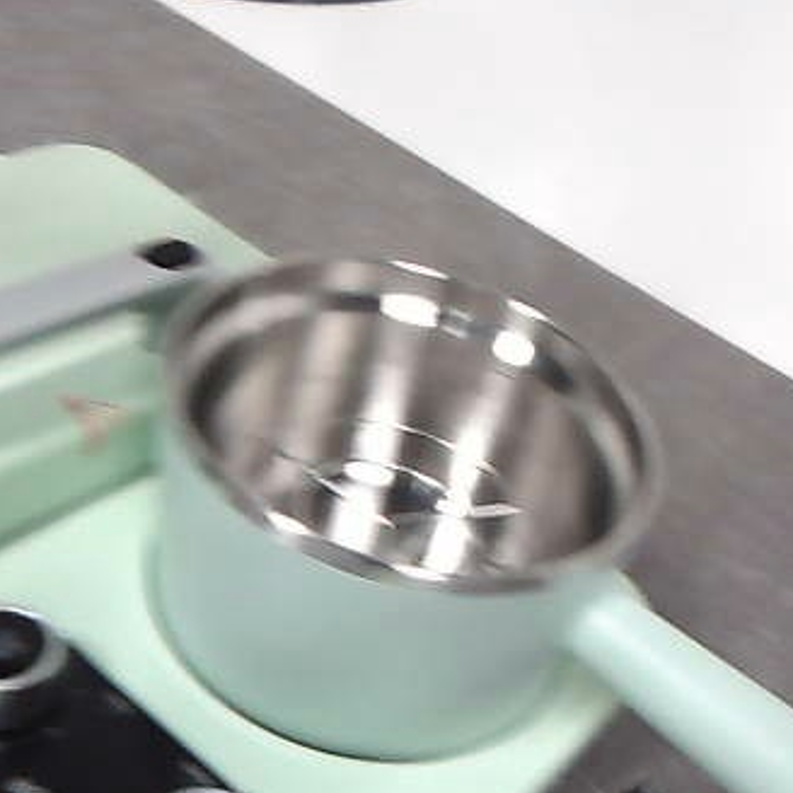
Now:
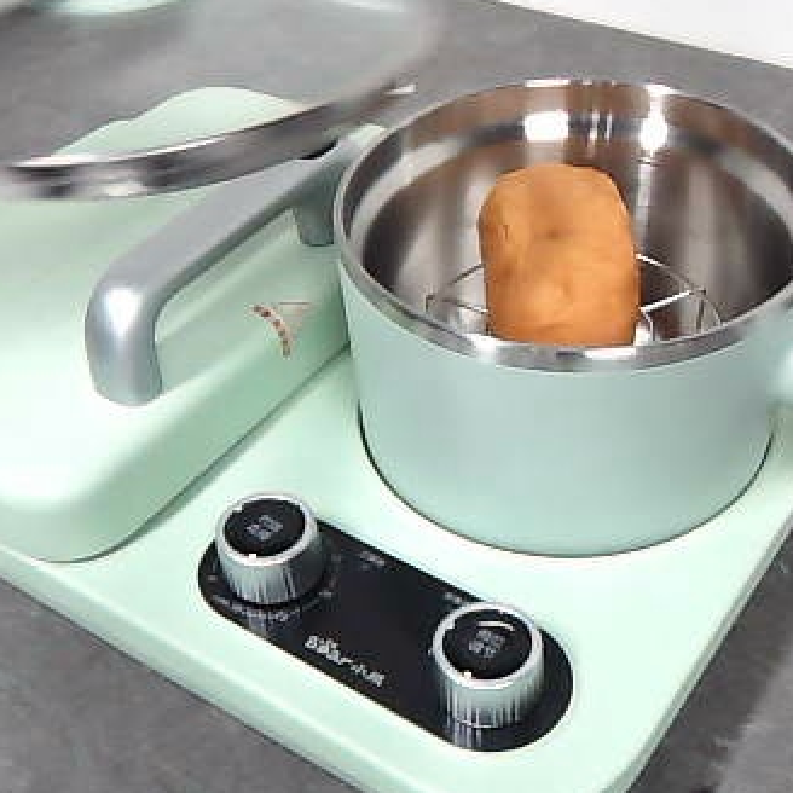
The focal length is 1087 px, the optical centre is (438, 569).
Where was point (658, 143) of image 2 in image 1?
[519, 359]
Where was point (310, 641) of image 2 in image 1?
[16, 784]
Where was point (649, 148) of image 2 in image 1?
[508, 361]
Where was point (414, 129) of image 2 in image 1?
[285, 277]
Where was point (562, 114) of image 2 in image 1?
[428, 303]
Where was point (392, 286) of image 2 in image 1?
[208, 427]
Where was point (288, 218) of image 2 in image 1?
[129, 319]
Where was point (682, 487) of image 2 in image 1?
[459, 712]
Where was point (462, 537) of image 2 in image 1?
[224, 704]
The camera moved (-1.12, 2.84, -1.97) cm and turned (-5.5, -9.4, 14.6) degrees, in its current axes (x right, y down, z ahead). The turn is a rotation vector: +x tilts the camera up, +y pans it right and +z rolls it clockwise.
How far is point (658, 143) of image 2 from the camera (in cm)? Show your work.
Same point in image 1: (519, 359)
Lens distortion: small
Without the rotation = (519, 359) rotated by (5.5, 9.4, -14.6) degrees = (632, 206)
Shift in y = 206 − 143 = 63 px
Pixels from centre = 206 − 569 = -363 px
Depth = (focal length × move down − pixels from centre × move ahead) / shift = (1087 × 2.84 − (-363) × (-1.97)) / 63 = (3087.08 − 715.11) / 63 = 2371.97 / 63 = 37.7 cm
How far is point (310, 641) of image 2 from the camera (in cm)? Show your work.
Same point in image 1: (16, 784)
Lens distortion: small
Without the rotation = (16, 784) rotated by (5.5, 9.4, -14.6) degrees = (264, 742)
Shift in y = 742 − 641 = 101 px
Pixels from centre = 742 − 569 = 173 px
Depth = (focal length × move down − pixels from centre × move ahead) / shift = (1087 × 2.84 − 173 × (-1.97)) / 101 = (3087.08 − (-340.81)) / 101 = 3427.89 / 101 = 33.9 cm
